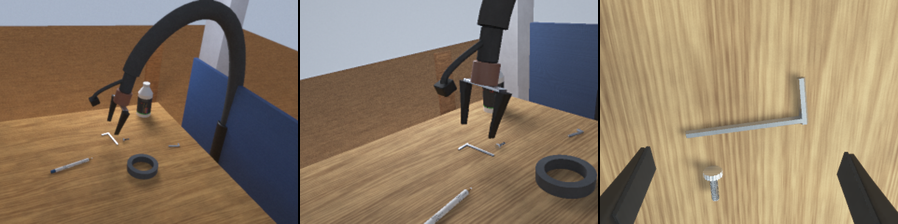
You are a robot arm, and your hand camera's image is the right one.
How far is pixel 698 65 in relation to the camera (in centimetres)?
16.4

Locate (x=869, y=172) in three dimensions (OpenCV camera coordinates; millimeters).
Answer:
(91, 46, 190)

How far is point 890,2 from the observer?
0.151 m

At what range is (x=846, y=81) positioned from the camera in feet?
0.547

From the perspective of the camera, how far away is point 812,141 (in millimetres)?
182

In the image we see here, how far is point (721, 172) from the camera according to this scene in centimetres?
18.1

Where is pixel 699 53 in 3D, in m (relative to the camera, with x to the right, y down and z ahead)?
(-0.032, -0.038, 0.161)

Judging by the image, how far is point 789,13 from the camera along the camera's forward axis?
15.3 cm

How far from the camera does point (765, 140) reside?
182 mm

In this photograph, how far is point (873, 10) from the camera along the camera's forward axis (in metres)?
0.152

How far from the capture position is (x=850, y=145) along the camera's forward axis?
0.600 ft
